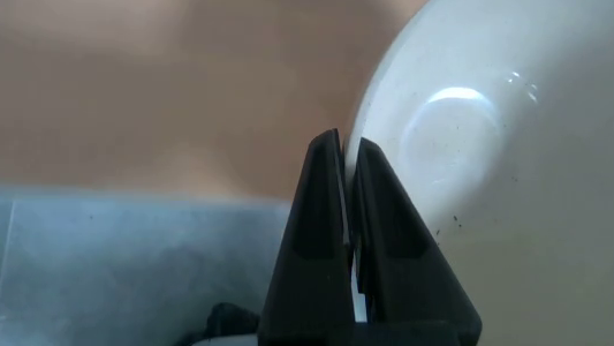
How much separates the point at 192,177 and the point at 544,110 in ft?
0.512

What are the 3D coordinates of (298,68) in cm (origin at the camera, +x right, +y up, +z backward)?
(-0.4, 5.3, -19.0)

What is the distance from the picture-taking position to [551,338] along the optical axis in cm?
14.2

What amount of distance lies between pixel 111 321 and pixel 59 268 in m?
0.156

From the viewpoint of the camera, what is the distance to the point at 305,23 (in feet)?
0.643

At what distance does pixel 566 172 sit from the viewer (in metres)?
0.162

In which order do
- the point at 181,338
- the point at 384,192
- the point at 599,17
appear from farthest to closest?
the point at 181,338, the point at 599,17, the point at 384,192

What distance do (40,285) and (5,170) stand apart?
0.810 m

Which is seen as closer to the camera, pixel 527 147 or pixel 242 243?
pixel 527 147

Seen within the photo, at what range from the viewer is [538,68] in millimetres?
153

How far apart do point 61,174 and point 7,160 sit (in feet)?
0.055

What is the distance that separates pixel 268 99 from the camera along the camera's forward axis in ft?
0.590

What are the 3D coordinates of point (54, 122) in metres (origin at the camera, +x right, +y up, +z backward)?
(-0.094, 0.019, -0.141)

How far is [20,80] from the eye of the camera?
0.138m

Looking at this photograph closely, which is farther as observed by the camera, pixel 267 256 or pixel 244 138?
pixel 267 256

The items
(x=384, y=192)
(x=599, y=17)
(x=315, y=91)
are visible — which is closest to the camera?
(x=384, y=192)

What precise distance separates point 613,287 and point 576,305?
15 millimetres

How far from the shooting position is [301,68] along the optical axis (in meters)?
0.190

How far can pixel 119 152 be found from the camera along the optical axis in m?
0.148

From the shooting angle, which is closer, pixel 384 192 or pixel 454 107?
pixel 384 192

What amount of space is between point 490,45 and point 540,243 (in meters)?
0.089

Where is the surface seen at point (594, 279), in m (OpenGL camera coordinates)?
(0.117, -0.043, -0.149)

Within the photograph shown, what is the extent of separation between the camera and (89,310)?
0.807m
